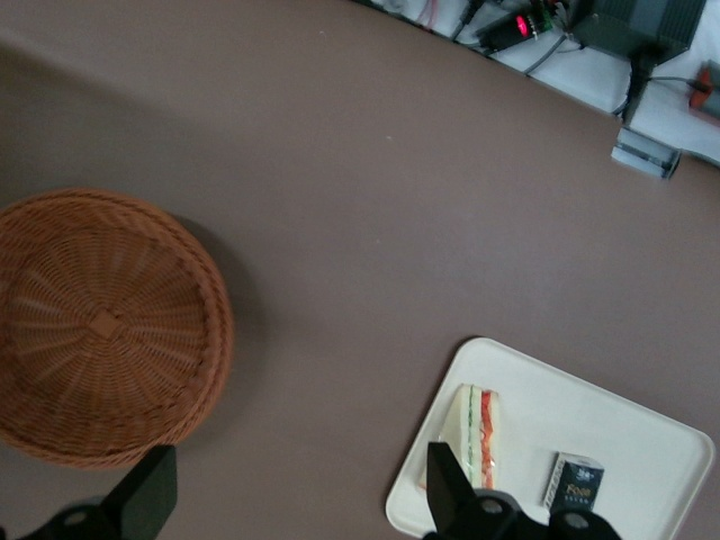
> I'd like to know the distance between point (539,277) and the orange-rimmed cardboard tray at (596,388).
No orange-rimmed cardboard tray in view, so I can't say.
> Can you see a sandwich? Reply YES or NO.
YES
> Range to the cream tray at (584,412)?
54.7 cm from the camera.
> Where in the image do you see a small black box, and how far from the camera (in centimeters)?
(575,482), 53.5 cm
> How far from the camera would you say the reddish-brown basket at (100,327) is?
I'd estimate 48.9 cm.
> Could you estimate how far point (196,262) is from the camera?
Roughly 45.8 cm from the viewpoint.
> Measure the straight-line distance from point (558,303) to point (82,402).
My estimate is 57.4 cm.
